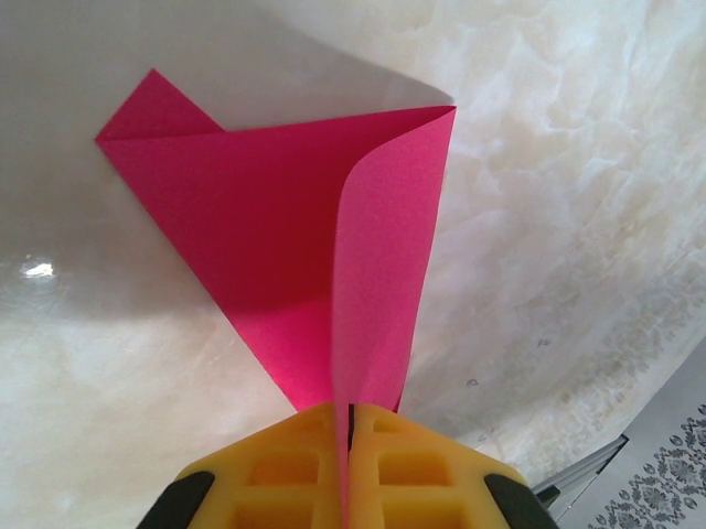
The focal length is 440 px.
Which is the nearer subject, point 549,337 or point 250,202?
point 250,202

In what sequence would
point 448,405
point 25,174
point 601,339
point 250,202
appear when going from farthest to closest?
point 601,339
point 448,405
point 250,202
point 25,174

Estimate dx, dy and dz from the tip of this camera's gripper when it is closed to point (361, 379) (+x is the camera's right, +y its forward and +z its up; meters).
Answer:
(0.004, 0.041, 0.000)

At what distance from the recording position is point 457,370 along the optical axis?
0.192 meters

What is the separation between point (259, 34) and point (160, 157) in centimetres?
2.7

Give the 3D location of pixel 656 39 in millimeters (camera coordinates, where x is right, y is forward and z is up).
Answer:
(100, 138, 73)

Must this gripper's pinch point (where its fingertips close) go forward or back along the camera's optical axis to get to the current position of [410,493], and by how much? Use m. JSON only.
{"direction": "back", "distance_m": 0.035}

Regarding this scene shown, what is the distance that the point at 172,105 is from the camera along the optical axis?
73 millimetres

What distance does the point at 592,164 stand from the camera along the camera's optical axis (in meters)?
0.158

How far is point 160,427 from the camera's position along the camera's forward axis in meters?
0.113

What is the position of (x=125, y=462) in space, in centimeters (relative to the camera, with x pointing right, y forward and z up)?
(-5.8, 11.3, -5.1)

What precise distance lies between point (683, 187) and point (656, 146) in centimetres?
6.0

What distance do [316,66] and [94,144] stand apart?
0.138ft

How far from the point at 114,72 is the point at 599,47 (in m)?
0.129

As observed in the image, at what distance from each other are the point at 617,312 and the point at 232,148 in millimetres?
278

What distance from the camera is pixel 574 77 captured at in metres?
0.126

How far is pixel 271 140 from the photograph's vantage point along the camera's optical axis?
0.085 m

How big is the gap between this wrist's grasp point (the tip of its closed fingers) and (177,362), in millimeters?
44

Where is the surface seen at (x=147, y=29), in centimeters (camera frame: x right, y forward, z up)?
(-3.0, 6.6, 3.7)

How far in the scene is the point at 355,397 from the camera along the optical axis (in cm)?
13.3

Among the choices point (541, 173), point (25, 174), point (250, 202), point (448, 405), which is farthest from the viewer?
point (448, 405)

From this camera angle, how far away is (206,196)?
8.4 centimetres

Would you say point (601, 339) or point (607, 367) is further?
point (607, 367)

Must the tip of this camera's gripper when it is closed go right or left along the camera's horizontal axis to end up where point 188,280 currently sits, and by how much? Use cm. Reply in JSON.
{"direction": "left", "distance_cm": 3.5}

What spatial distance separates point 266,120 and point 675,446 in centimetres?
74.9

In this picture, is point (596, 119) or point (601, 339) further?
point (601, 339)

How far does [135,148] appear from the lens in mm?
73
